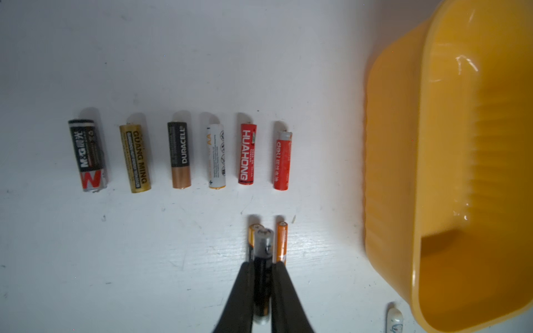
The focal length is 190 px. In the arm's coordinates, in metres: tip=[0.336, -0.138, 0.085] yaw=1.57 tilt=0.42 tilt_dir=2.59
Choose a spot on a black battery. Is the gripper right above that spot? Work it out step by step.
Black battery: pixel (261, 247)
Where the gripper would land: (264, 269)
Offset right in the image ≈ -0.002 m
Offset up in the image ≈ 0.015 m
Image right, in the arm's axes = (cos(yaw), sin(yaw)) = (cos(1.57), sin(1.57)) = (0.001, 1.000)
Image up, in the arm's axes = (-sin(yaw), cos(yaw)) = (-1.000, 0.001)
Move = offset right · image right + offset up · image up = -0.002 · (0.001, 1.000) + 0.015 · (-1.000, 0.001) = (-0.015, -0.002) m
New position = tip + move = (0.336, -0.138) + (-0.015, -0.002) = (0.321, -0.140) m
Length of the move = √((-0.015)² + (-0.002)²) = 0.015 m
Lined up (within 0.02 m)? 0.015 < 0.02, so yes
